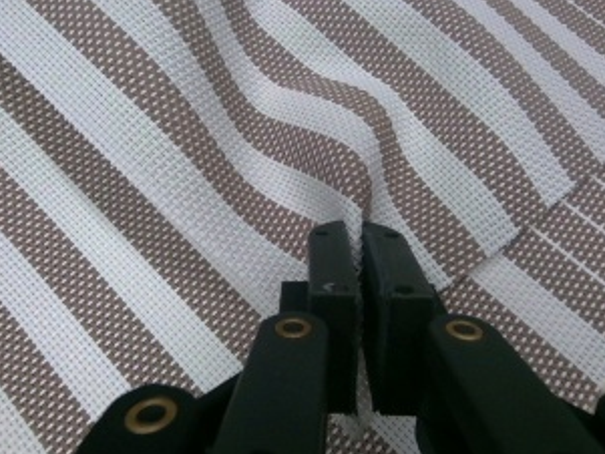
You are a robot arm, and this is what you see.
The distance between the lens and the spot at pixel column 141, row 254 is 10cm.
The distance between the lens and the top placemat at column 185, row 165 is 11cm.
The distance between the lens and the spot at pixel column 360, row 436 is 9cm.
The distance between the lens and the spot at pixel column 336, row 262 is 9cm.
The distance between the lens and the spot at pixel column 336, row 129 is 12cm.
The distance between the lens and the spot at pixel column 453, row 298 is 10cm.
